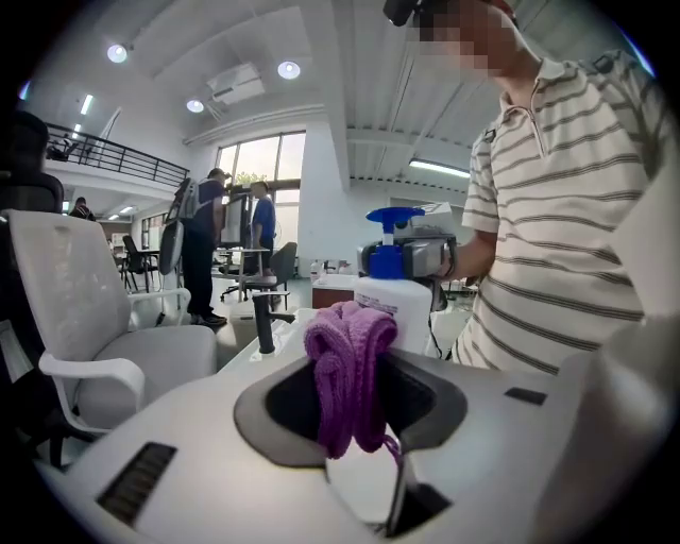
Q: I'd like to know which is nearer the camera: the spot at (356, 186) or the spot at (233, 296).
A: The spot at (233, 296).
Q: I'd like to know which is nearer the camera: the spot at (355, 398) or the spot at (349, 157).
A: The spot at (355, 398).
Q: I'd like to know which is nearer the camera: the spot at (230, 301) or the bunched purple cloth located at (351, 371).
A: The bunched purple cloth located at (351, 371).
Q: I'd like to know which is nearer the camera: the spot at (356, 402) or the spot at (222, 235).
A: The spot at (356, 402).
Q: How long would a straight line from the spot at (222, 235) to the bunched purple cloth located at (351, 371) be, in centimeters?
A: 176 centimeters.
